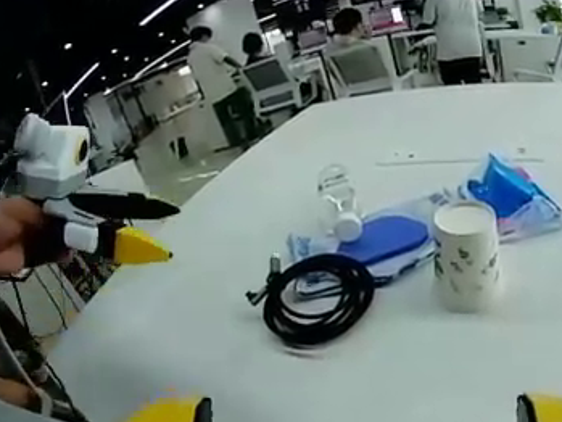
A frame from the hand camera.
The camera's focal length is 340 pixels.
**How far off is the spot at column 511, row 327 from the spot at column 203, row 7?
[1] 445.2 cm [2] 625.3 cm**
2

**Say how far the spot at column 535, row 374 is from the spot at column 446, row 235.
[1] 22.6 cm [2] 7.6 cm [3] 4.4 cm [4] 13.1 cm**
4

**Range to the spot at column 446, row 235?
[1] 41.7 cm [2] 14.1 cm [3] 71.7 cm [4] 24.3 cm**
4

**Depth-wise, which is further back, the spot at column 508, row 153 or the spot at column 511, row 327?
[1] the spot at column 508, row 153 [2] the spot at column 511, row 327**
1

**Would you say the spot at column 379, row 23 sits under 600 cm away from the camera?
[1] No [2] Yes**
2

